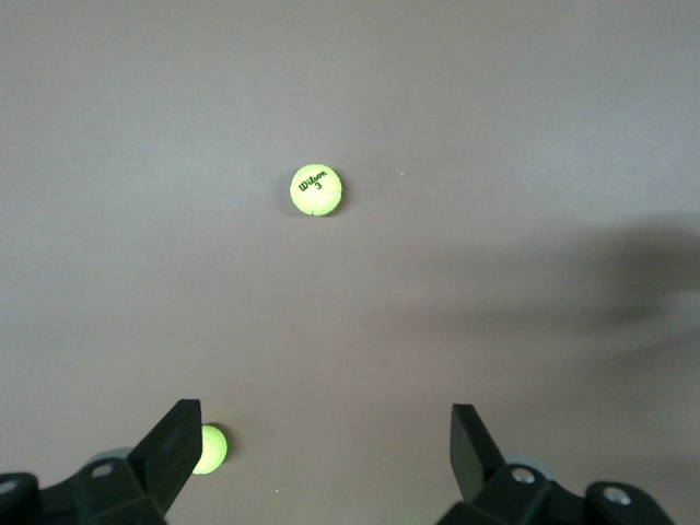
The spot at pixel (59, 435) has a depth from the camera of 66.7 cm.
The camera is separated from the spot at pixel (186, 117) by 59.9 cm.
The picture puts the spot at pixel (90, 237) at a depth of 62.4 cm.
